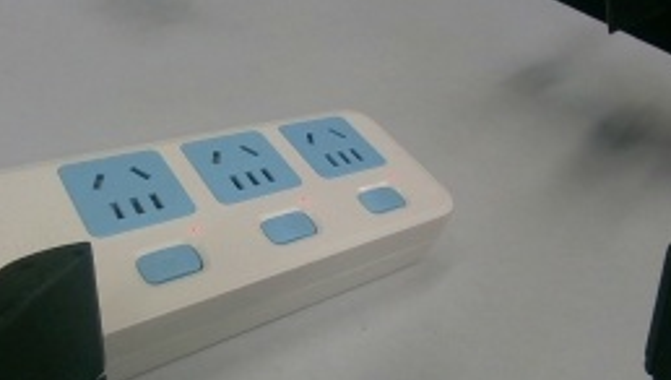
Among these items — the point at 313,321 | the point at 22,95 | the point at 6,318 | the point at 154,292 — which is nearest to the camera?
the point at 6,318

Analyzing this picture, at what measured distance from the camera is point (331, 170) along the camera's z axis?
8.60 inches

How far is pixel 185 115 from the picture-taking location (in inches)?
10.57

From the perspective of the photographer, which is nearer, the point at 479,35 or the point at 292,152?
the point at 292,152

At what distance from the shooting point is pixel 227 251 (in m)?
0.175

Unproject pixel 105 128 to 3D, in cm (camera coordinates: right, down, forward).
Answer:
(-10.1, -2.7, 24.7)

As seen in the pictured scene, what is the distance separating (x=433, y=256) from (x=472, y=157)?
0.088 meters

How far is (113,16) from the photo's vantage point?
0.318 m

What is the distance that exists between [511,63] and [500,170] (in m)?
0.142

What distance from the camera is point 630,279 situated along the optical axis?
26.6cm

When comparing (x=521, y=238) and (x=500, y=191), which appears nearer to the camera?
(x=521, y=238)

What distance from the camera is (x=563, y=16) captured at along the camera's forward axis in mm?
528

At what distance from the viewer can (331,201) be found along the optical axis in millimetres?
205

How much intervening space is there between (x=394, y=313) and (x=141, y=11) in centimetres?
23.4

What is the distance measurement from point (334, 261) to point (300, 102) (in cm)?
13.5

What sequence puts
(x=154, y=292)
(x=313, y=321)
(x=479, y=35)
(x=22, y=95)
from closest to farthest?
(x=154, y=292) → (x=313, y=321) → (x=22, y=95) → (x=479, y=35)

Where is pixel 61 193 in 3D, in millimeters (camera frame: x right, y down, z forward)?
(-86, 1, 174)

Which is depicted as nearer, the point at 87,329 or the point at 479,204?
the point at 87,329

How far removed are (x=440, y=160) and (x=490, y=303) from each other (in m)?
0.093

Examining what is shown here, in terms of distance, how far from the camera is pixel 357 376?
0.187 metres

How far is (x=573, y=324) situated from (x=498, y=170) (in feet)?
0.325

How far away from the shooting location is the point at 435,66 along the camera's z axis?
380 mm

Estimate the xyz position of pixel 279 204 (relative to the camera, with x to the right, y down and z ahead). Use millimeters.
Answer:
(-20, 5, 197)
